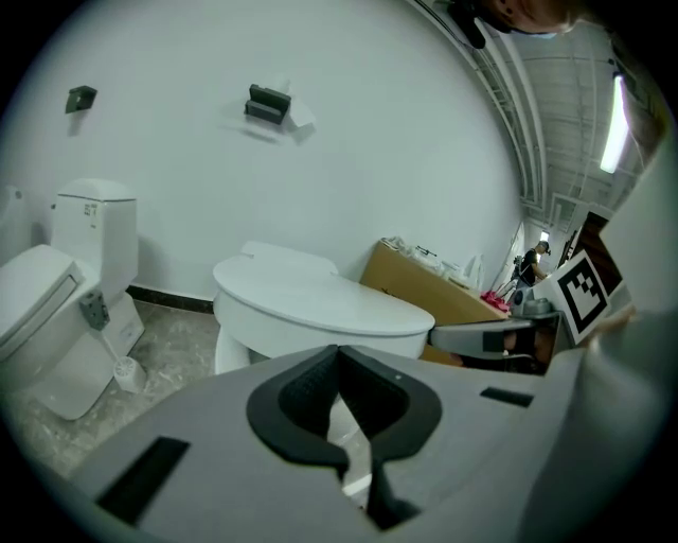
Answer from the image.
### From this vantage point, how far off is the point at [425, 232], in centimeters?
112.7 centimeters

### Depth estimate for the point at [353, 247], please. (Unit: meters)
0.938 meters

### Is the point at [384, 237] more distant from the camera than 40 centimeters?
Yes

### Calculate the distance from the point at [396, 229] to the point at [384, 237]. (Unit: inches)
4.4 inches

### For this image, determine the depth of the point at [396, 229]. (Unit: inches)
39.7 inches

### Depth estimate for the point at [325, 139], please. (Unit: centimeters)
63.2 centimeters

